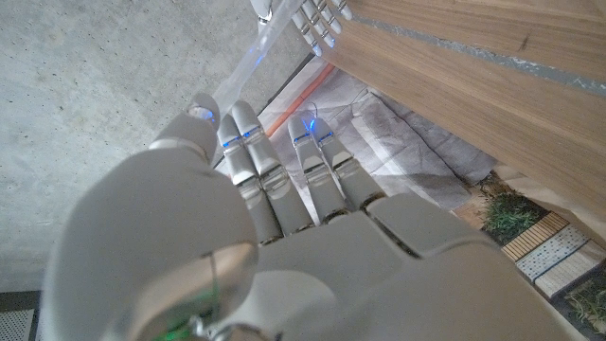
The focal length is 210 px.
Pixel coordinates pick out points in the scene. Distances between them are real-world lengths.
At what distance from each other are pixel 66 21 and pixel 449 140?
104.8 centimetres

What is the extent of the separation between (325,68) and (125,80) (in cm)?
70.9

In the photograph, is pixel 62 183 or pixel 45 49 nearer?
pixel 45 49

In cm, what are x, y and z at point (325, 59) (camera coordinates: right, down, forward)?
(11.0, -43.4, 86.3)

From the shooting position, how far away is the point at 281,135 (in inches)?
34.24

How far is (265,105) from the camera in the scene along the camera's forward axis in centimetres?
100.1

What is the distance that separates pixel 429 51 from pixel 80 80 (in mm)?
937

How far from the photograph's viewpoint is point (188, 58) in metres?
0.746

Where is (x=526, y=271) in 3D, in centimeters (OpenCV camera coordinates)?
(42.4, 16.3, 39.4)

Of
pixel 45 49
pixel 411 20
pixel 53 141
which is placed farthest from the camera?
pixel 53 141

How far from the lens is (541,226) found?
40.5 centimetres

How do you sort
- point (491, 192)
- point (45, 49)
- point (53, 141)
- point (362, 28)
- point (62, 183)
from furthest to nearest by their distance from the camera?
point (62, 183), point (53, 141), point (45, 49), point (362, 28), point (491, 192)

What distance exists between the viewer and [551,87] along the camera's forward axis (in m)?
0.280

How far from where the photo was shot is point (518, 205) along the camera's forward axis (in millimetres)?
433

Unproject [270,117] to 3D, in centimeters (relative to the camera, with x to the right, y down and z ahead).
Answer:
(-12.4, -23.4, 94.2)

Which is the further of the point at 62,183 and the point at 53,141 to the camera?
the point at 62,183

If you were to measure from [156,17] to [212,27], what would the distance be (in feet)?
0.532

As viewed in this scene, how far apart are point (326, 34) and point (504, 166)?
0.469 meters

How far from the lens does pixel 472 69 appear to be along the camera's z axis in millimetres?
355

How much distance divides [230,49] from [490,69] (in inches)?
30.70

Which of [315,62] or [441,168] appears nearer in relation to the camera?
[441,168]

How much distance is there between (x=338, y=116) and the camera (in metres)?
0.753

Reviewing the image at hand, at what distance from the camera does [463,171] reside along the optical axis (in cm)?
51.2
